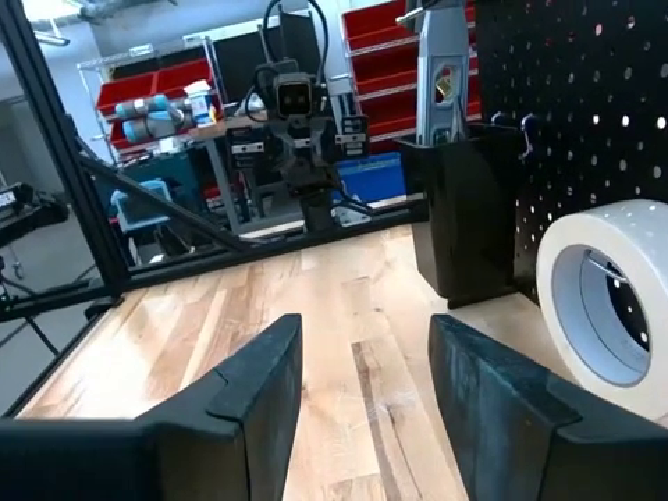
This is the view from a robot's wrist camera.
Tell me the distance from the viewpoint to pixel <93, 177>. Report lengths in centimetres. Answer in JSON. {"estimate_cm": 75.7}
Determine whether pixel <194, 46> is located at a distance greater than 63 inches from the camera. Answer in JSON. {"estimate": true}
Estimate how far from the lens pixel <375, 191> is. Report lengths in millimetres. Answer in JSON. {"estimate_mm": 2826}
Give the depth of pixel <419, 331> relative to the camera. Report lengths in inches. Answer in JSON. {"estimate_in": 17.7}
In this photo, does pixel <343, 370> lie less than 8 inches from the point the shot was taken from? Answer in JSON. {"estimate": false}
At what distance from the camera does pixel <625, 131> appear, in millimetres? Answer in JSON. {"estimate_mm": 255}
